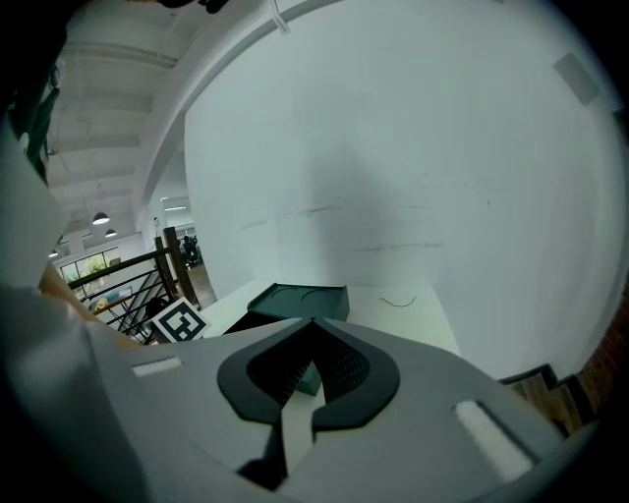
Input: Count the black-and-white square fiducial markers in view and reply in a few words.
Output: One marker
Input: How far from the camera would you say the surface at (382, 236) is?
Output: 43.6cm.
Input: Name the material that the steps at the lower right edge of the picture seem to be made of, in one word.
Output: Wood
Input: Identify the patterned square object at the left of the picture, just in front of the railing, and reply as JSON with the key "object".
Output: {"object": "black-and-white fiducial marker"}
